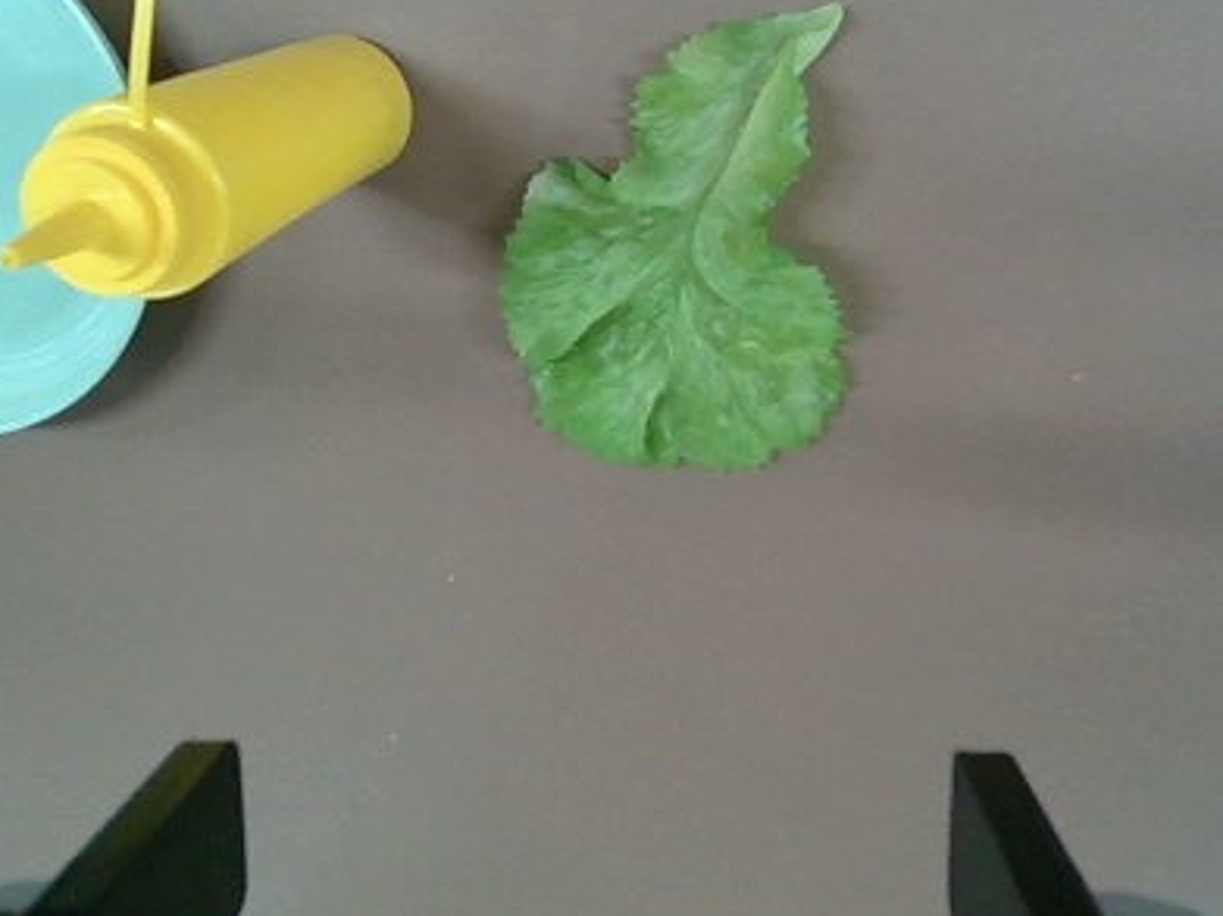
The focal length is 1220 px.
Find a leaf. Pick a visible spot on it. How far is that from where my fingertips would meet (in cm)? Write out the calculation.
Where the fingertips would meet: at (607, 776), depth ≈ 16.4 cm
Leaf: at (674, 339), depth ≈ 41.3 cm
Forward = object depth − fingertip depth = 41.3 − 16.4 = 24.9 cm
Right of the fingertips ≈ 0.6 cm
Down from the fingertips ≈ -5.9 cm
Distance = √(forward² + right² + down²) = √(24.9² + 0.6² + (-5.9)²) = 25.6 cm
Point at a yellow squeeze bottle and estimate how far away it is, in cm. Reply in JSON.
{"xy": [167, 176], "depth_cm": 27.0}
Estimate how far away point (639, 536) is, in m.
0.452
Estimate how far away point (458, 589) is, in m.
0.470
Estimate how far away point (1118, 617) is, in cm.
44.0
